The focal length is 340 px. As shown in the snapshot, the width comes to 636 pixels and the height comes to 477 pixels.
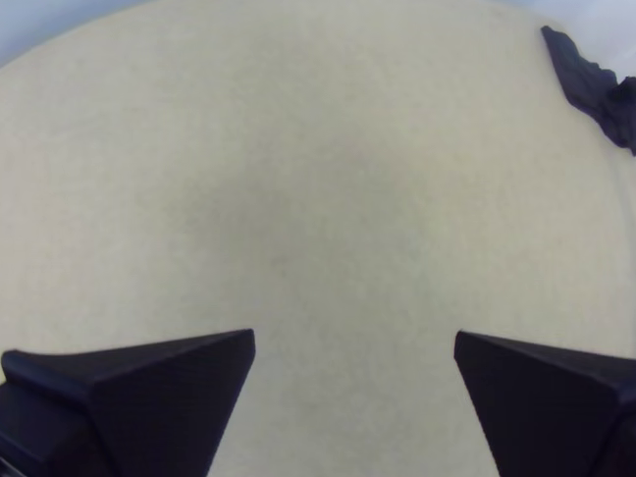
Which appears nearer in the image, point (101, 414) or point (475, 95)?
point (101, 414)

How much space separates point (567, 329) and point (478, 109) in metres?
0.270

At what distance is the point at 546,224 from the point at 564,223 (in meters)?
0.042

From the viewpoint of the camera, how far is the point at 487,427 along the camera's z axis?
7.6 cm

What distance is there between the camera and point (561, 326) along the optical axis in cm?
29.1

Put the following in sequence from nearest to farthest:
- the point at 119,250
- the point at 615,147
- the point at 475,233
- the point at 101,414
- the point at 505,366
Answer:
the point at 101,414, the point at 505,366, the point at 119,250, the point at 475,233, the point at 615,147

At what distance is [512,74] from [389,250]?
341 mm

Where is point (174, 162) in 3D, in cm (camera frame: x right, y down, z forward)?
(-10.9, -5.7, 23.5)

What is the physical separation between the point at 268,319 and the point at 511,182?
282mm

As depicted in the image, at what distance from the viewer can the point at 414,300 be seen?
25.5 cm

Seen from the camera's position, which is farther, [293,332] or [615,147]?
[615,147]

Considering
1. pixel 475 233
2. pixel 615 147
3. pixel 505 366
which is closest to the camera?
pixel 505 366

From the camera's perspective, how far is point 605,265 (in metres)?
0.339

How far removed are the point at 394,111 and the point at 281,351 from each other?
0.757 feet

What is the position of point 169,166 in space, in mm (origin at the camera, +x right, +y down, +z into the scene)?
(-112, -54, 233)

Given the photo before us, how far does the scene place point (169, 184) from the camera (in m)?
0.230

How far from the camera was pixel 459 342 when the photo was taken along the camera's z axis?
100mm

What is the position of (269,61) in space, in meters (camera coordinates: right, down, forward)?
(-0.047, -0.161, 0.276)

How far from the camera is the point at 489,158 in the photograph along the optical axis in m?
0.315

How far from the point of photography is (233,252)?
0.230 meters

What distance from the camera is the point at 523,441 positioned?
0.058 m

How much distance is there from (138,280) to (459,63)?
0.402m

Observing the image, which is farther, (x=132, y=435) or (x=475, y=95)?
(x=475, y=95)
